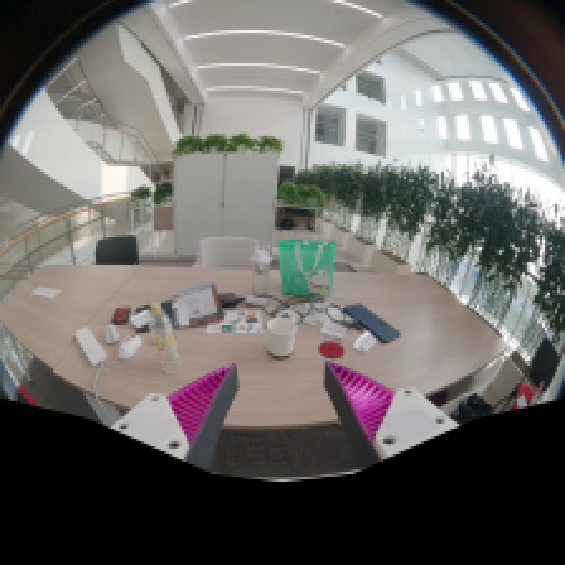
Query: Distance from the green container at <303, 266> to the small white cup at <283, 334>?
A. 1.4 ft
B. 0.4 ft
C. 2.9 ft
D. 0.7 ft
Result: A
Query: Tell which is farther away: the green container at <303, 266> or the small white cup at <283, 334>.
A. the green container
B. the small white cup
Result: A
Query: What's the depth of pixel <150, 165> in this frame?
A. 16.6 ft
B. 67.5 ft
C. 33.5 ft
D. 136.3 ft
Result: A
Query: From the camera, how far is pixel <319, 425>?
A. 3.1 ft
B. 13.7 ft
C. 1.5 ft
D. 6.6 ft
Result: C
